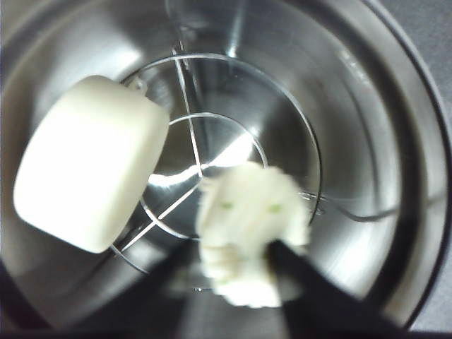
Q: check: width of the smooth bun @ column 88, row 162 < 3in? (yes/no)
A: yes
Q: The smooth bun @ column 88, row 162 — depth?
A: 3.9in
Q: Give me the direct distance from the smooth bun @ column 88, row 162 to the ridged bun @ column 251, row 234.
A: 2.3in
